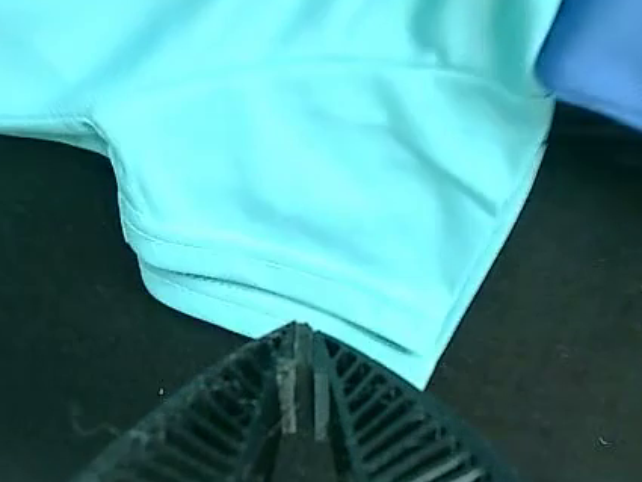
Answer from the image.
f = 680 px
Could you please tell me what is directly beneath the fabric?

A dark, nearly black surface.

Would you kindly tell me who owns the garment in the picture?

I'm afraid the photo can't tell me who owns it.

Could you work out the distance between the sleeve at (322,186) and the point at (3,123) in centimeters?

10.5 centimetres

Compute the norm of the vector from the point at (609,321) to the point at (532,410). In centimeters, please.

4.4 centimetres

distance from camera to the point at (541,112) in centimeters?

21.9 centimetres

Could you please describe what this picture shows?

A robot's or hand-held gripper with dark, ribbed fingers points at a light turquoise piece of clothing lying on a dark surface, with a darker blue item at the upper right.

